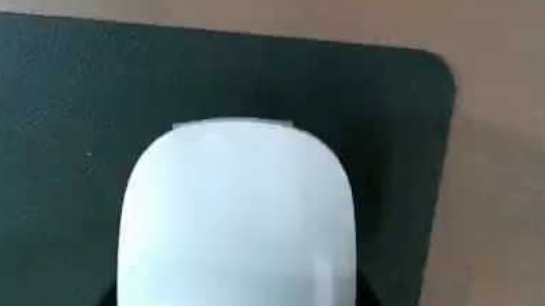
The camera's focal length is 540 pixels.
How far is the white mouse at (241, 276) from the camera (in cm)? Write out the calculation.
Physical size ≈ 5.8 cm
Endpoints: (118, 276), (355, 276)
Size in pixels = 355 - 118 = 237 px
Distance = focal length * physical size / size in pixels = 540 * 5.8 / 237 = 13.2 cm
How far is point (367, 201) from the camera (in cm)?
16.0
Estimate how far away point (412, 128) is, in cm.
15.3
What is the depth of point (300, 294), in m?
0.131
